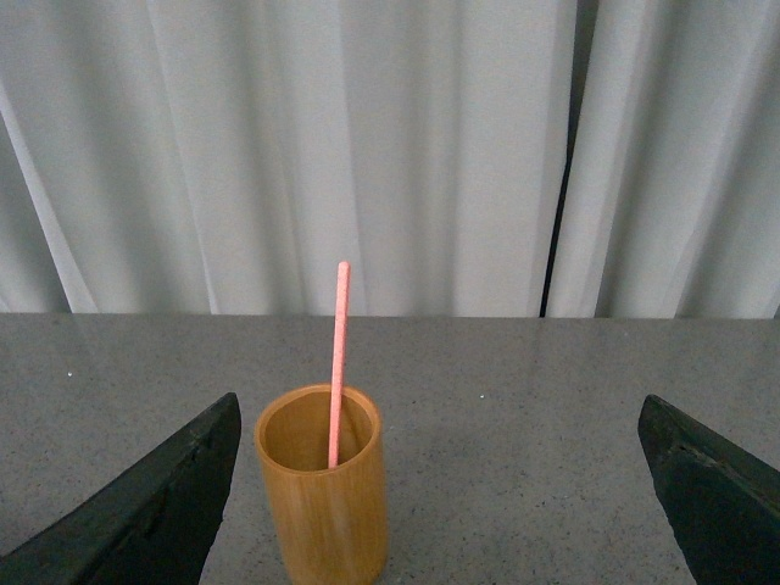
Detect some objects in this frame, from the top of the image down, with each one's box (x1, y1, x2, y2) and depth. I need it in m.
white curtain: [0, 0, 780, 317], 0.608 m
pink straw: [328, 261, 350, 468], 0.330 m
brown cup: [255, 384, 388, 585], 0.289 m

